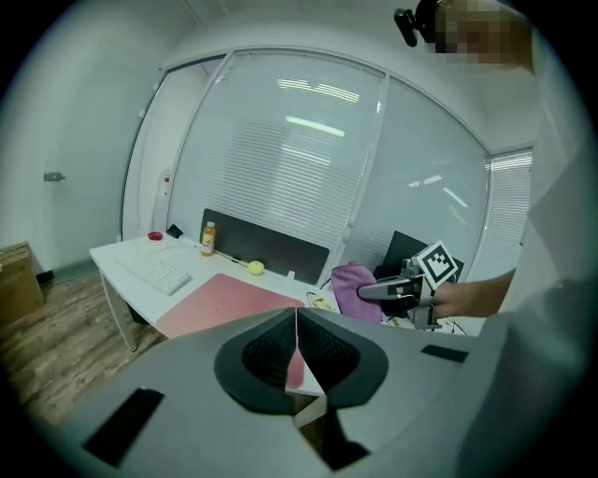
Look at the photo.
closer one (pixel (x=317, y=336), pixel (x=243, y=247)): Pixel (x=317, y=336)
pixel (x=260, y=270) distance from viewpoint: 28.7 inches
distance camera to pixel (x=266, y=159): 28.9 inches
est. distance pixel (x=317, y=336) to pixel (x=377, y=201): 32.8 inches
pixel (x=414, y=164) depth: 26.0 inches
camera range to pixel (x=321, y=185): 29.1 inches
pixel (x=377, y=201) camera range: 28.5 inches
